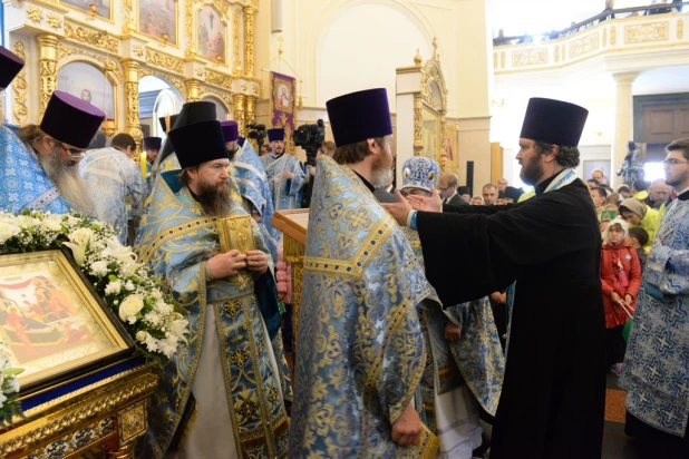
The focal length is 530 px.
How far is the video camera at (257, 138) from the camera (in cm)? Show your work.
Edges: (259, 123), (259, 153)
True span ≈ 40.0 cm
Span in the image = 153 − 123 = 30 px
Depth = focal length × true span / span in the image = 530 × 40.0 / 30 = 706.7 cm
